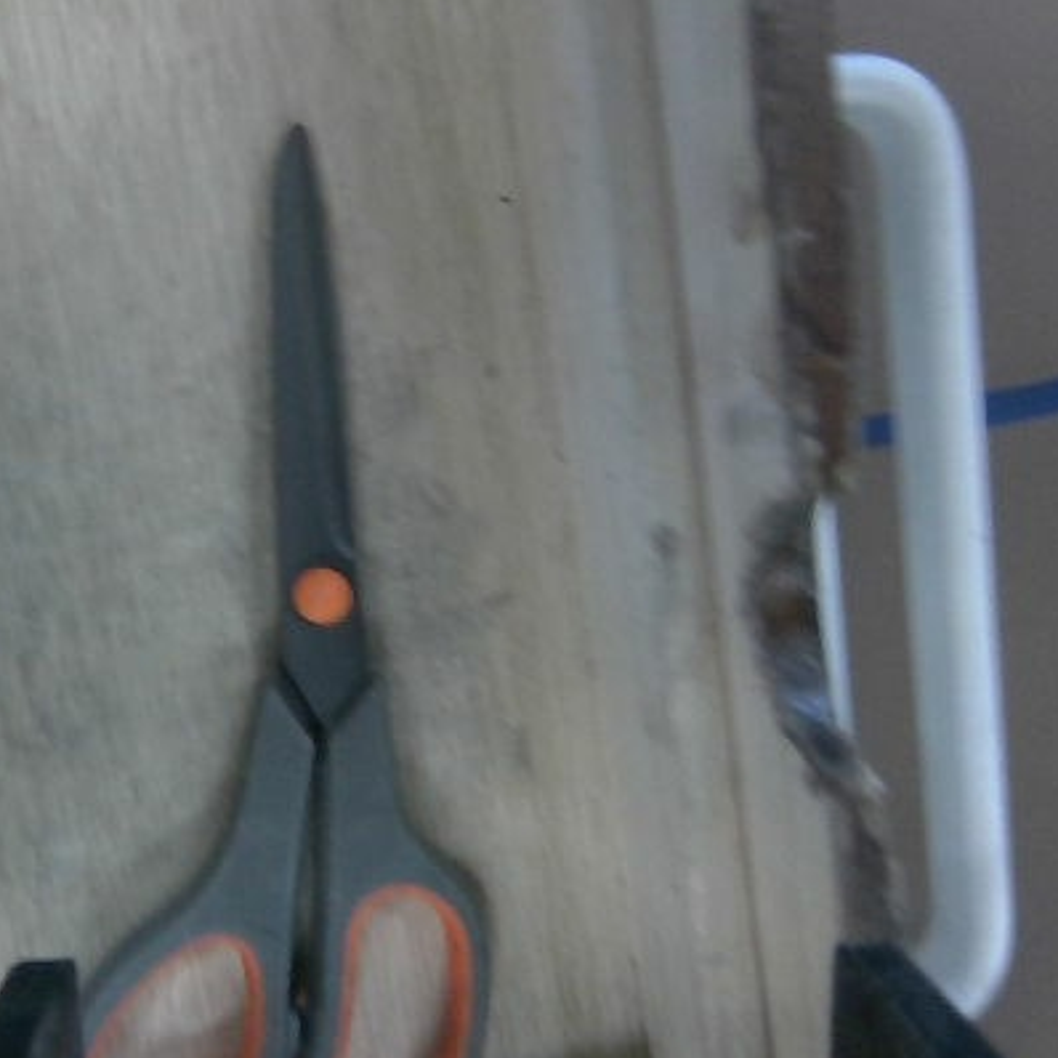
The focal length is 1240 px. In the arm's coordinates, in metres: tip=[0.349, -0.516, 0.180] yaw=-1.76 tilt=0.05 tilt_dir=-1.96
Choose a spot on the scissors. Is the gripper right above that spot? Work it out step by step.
Scissors: pixel (195, 1024)
Where the gripper would land: (406, 809)
Error right in the image: about -0.040 m
Error up in the image: about -0.041 m
Image right, in the arm's axes = (cos(yaw), sin(yaw)) = (cos(-1.76), sin(-1.76)) = (-0.188, -0.982)
Image up, in the arm's axes = (-sin(yaw), cos(yaw)) = (0.982, -0.188)
Move = error right * image right + error up * image up = -0.040 * (-0.188, -0.982) + (-0.041) * (0.982, -0.188) = (-0.033, 0.047) m
New position = tip + move = (0.349, -0.516) + (-0.033, 0.047) = (0.316, -0.469) m
Distance to move = sqrt((-0.033)^2 + 0.047^2) = 0.057 m
Lined up (within 0.02 m)? 0.057 >= 0.02, so no
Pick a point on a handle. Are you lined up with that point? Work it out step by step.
Handle: pixel (897, 112)
Where the gripper would land: (406, 809)
Error right in the image: about 0.072 m
Error up in the image: about 0.115 m
Image right, in the arm's axes = (cos(yaw), sin(yaw)) = (cos(-1.76), sin(-1.76)) = (-0.188, -0.982)
Image up, in the arm's axes = (-sin(yaw), cos(yaw)) = (0.982, -0.188)
Move = error right * image right + error up * image up = 0.072 * (-0.188, -0.982) + 0.115 * (0.982, -0.188) = (0.099, -0.092) m
New position = tip + move = (0.349, -0.516) + (0.099, -0.092) = (0.448, -0.608) m
Distance to move = sqrt(0.099^2 + (-0.092)^2) = 0.135 m
Lined up (within 0.02 m)? 0.135 >= 0.02, so no
